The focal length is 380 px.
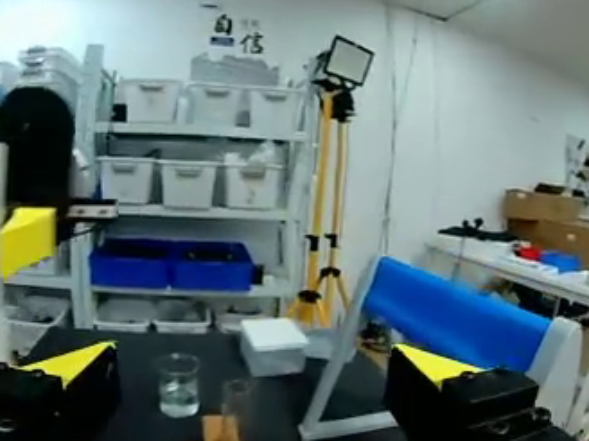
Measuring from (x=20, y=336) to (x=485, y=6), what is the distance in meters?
3.924

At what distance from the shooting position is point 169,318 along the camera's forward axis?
2121 millimetres

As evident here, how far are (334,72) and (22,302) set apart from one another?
217.0 cm

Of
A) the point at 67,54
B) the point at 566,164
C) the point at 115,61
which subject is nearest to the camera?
the point at 67,54

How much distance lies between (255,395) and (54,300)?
1883mm

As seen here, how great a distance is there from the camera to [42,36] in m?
1.961

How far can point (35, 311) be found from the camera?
70.07 inches

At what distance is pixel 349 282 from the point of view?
2740mm

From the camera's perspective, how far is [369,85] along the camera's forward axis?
2648mm

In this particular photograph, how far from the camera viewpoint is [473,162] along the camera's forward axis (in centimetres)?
300.5

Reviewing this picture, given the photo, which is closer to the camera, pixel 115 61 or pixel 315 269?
pixel 315 269

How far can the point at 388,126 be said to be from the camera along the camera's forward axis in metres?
2.715

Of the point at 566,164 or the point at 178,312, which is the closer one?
the point at 178,312

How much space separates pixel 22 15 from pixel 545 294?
4.643 meters

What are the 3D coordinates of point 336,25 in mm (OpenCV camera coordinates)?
(341, -1439, 2543)

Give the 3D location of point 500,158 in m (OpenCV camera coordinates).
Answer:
(1.913, -0.559, 3.105)

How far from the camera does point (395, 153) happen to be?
2756 millimetres

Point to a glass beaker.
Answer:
(176, 382)
